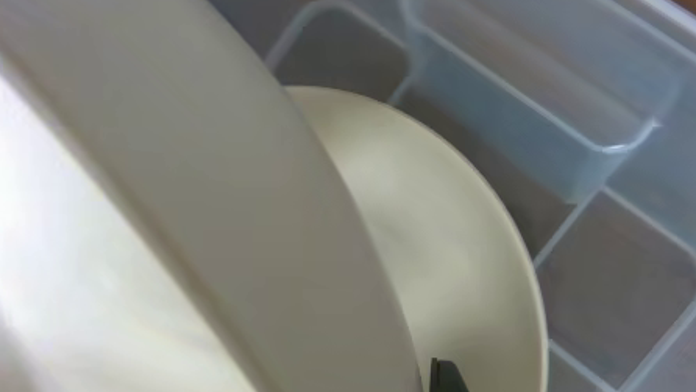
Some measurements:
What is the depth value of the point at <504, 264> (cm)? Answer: 18.9 cm
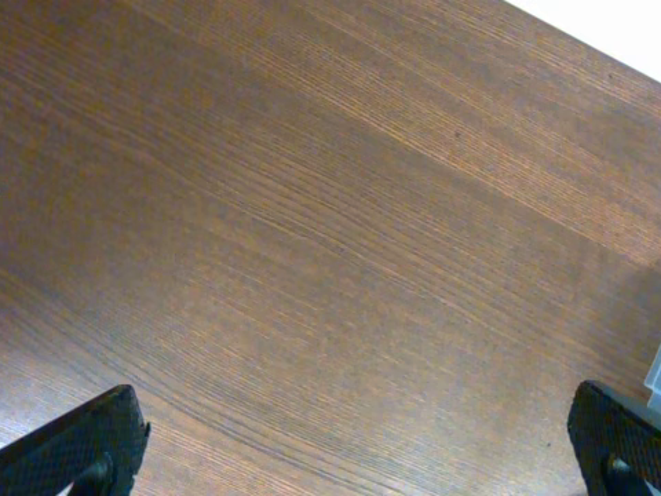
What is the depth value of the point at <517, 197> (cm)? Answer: 35.9 cm
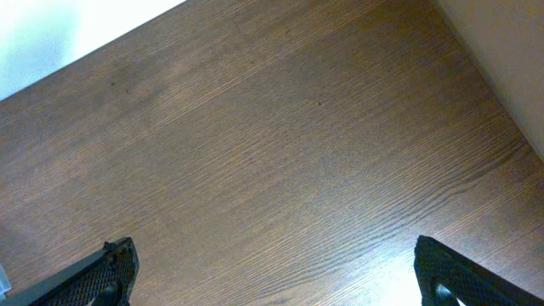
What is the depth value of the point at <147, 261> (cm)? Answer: 34.9 cm
